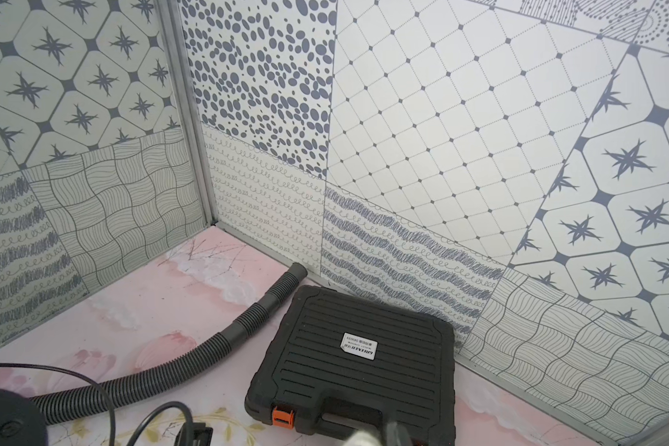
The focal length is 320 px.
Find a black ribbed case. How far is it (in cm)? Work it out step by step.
Location: (343, 391)
Edges: (268, 348), (454, 397)
Apparent span = sqrt((454 - 268)**2 + (397 - 348)**2) = 192 px
Actual span ~ 36.1 cm
Distance from the camera = focal length * actual span / apparent span = 320 * 36.1 / 192 = 60.2 cm
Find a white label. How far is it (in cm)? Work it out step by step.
Location: (355, 344)
Edges: (341, 341), (375, 351)
Apparent span = sqrt((375 - 341)**2 + (351 - 341)**2) = 35 px
Actual span ~ 7.0 cm
Distance from the camera = focal length * actual span / apparent span = 320 * 7.0 / 35 = 64.0 cm
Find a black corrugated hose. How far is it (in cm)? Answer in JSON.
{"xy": [68, 405], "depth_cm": 49.9}
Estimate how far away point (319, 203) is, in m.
0.73
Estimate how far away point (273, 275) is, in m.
0.82
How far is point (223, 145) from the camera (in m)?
0.79
